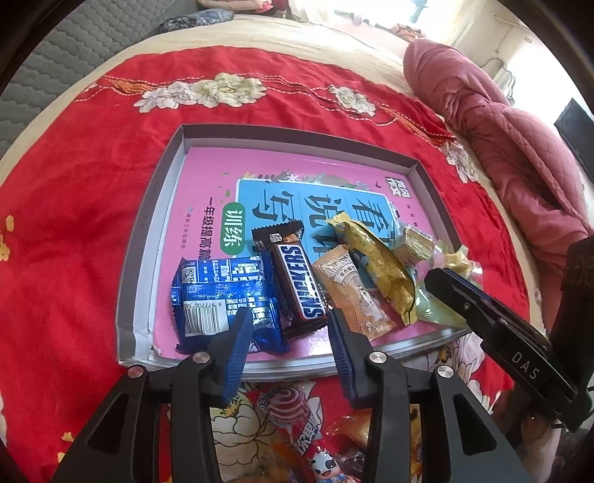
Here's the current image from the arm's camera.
grey tray pixel = (297, 132)
depth of the yellow packet at pixel (375, 260) = 17.4 cm.
depth order point (349, 229) vs point (457, 120) - farther = Point (457, 120).
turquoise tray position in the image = No turquoise tray in this image.
